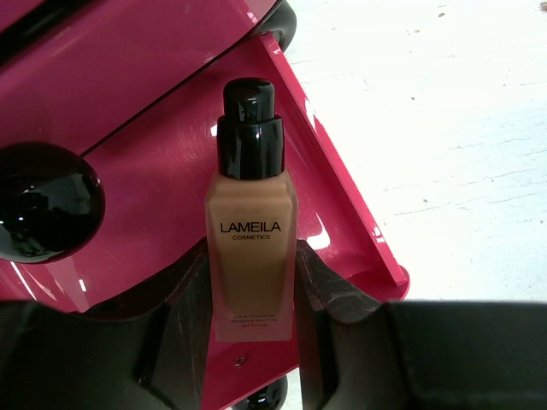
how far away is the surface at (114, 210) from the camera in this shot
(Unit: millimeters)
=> 166 millimeters.
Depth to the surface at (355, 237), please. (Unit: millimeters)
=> The surface at (355, 237) sits about 167 millimeters away.
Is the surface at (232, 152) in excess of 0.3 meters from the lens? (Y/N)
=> N
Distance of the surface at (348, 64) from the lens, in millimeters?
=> Depth: 175 millimeters.
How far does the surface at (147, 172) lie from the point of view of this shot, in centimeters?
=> About 16.4 centimeters.
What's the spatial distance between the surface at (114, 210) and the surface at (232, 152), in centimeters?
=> I'd say 9.1 centimeters.
